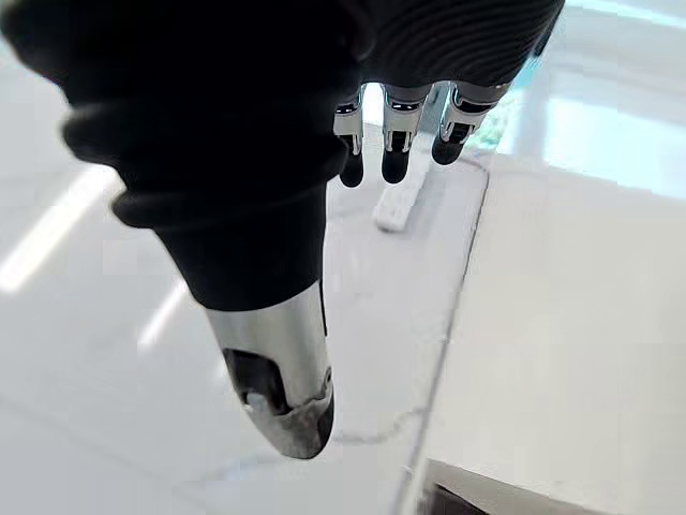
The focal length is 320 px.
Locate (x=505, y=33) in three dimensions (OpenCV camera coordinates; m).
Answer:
(0.034, -0.048, 0.065)

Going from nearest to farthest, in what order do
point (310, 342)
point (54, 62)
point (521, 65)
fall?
point (54, 62) → point (310, 342) → point (521, 65)

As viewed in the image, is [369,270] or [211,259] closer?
[211,259]

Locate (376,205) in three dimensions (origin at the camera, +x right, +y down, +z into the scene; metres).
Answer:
(0.083, -0.130, 0.649)

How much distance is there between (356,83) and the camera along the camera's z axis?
48 millimetres

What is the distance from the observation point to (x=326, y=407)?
2.49 inches

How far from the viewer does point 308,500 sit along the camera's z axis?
447 millimetres

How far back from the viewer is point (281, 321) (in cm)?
5.3

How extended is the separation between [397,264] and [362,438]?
0.29 m

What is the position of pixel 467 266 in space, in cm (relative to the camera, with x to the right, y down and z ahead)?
(23.3, -0.7, 57.0)

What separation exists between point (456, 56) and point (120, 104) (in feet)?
0.21

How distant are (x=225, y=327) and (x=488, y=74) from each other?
8.3cm

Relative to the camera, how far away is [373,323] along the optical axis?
554 mm

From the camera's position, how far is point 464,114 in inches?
4.60

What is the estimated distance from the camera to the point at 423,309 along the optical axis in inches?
22.01

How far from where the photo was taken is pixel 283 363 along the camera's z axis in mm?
55

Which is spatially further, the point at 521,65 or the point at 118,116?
the point at 521,65

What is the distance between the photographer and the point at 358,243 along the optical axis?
2.035 feet

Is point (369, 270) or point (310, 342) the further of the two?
point (369, 270)

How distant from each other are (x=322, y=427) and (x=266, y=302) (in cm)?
3.0

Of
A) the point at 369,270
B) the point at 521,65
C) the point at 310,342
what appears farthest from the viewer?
the point at 369,270

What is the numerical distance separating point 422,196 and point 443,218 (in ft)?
0.20
